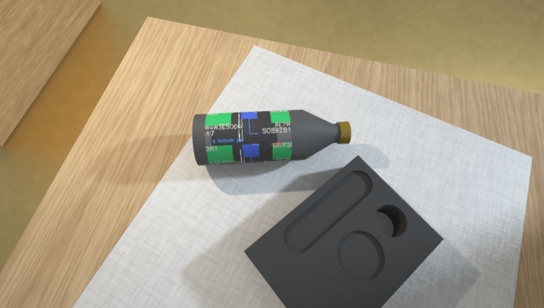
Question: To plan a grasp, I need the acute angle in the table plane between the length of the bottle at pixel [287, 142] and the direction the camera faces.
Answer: 82°

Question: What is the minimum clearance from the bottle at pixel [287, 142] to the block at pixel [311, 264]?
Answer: 0.8 inches

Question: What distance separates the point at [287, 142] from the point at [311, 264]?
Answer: 5.5 inches

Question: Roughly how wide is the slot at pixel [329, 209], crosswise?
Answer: 1.3 inches

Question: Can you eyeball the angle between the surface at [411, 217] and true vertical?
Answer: 90°

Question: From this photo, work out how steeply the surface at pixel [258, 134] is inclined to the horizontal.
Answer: 22°

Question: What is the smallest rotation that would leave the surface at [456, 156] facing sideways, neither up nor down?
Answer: 90°

